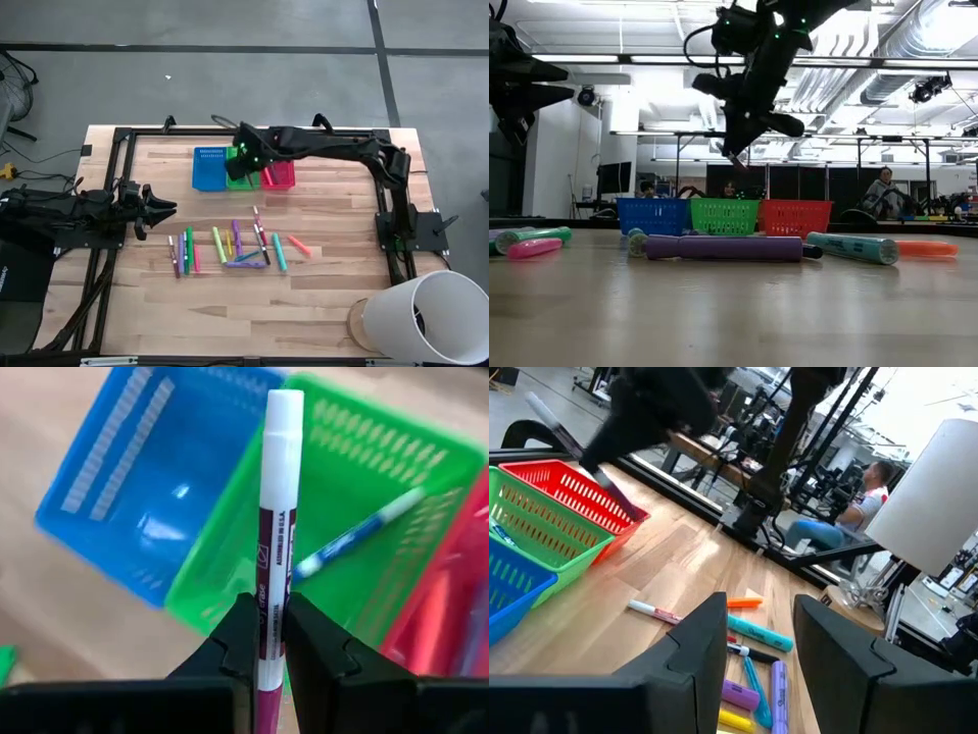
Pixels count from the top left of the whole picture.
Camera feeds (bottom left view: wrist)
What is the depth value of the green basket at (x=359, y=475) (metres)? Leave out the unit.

0.227

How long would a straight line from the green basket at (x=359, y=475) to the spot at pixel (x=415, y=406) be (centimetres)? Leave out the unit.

6.0

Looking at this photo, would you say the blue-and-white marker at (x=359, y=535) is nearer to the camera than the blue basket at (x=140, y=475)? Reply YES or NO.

YES.

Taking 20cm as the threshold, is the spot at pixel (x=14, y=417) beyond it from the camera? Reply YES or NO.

YES.

